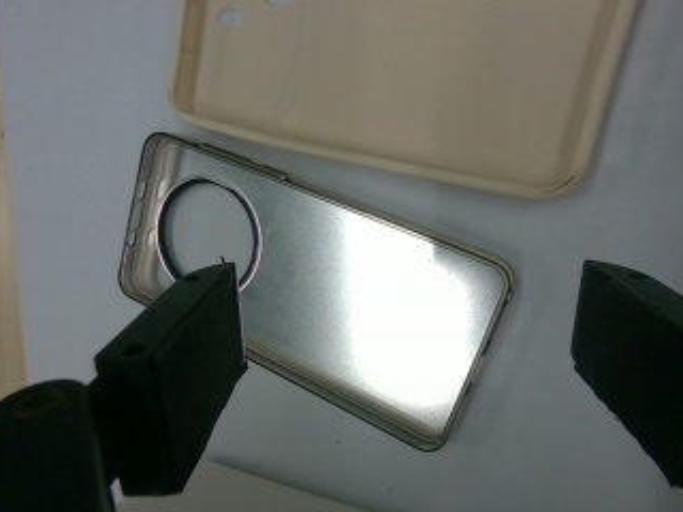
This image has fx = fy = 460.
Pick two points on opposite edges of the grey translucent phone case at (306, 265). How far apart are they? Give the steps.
Real size ≈ 8.1 cm
Edges: (263, 366), (336, 199)
Size in pixels = sqrt((336 - 263)^2 + (366 - 199)^2) = 182 px
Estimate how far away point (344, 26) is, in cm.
17.4
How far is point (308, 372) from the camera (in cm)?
19.8
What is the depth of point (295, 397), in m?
0.202
